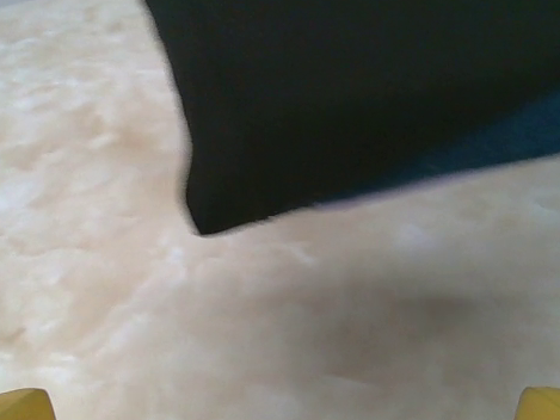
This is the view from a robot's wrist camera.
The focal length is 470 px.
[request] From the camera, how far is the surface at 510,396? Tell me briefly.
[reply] About 16.4 cm.
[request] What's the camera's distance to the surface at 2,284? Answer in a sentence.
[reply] The camera is 24.5 cm from the surface at 2,284.
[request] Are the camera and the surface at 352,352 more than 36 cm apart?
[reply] No
